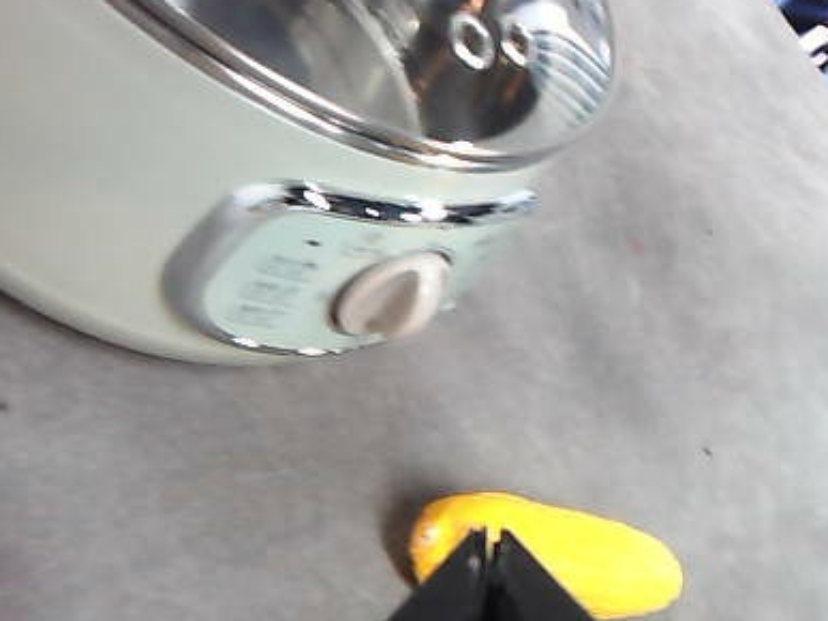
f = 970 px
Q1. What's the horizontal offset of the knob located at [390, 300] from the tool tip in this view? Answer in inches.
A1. 1.2 in left.

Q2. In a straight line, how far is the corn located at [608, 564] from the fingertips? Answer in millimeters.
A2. 259 mm.

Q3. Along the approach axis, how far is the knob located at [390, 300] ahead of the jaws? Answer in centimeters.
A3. 17.8 cm.

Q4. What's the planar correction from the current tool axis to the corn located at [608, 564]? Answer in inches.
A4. 1.9 in right, then 5.3 in down.

